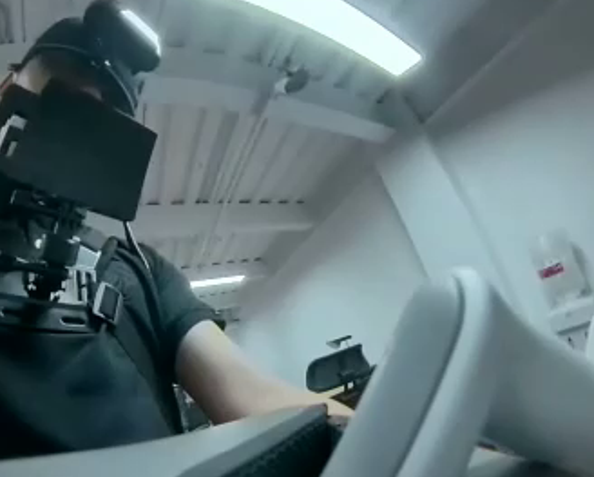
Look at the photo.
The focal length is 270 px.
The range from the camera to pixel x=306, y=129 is 2.49 meters.
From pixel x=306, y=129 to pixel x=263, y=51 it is 0.88 meters.
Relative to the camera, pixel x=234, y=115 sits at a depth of 2.18 meters.
